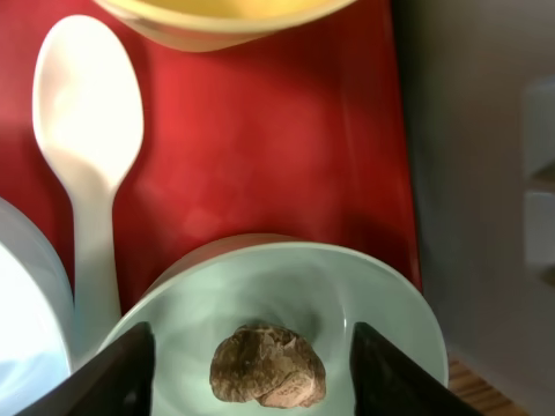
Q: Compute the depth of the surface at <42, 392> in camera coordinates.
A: About 13.2 centimeters
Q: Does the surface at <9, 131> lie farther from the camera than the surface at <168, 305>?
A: No
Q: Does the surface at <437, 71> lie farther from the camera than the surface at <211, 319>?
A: No
